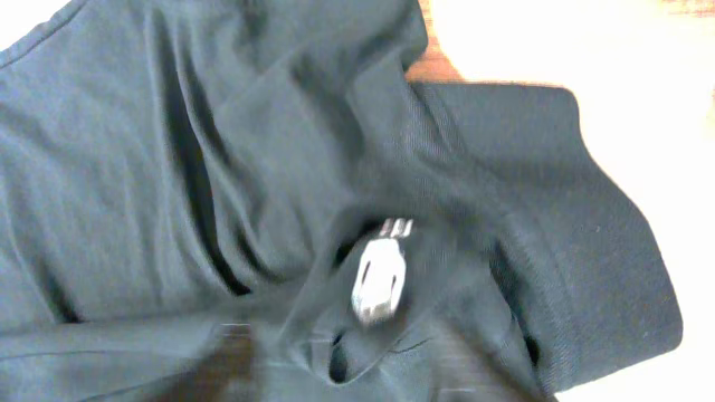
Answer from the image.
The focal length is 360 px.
[request] Left or right: where is the garment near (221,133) relative to the jaws?
[reply] left
[request] What forward advance puts the fingertips level with the garment, in m?
[reply] about 0.146 meters
[request] What's the image-vertical offset of the garment from the gripper's line in the wrist camera, in m?
[reply] up: 0.016 meters
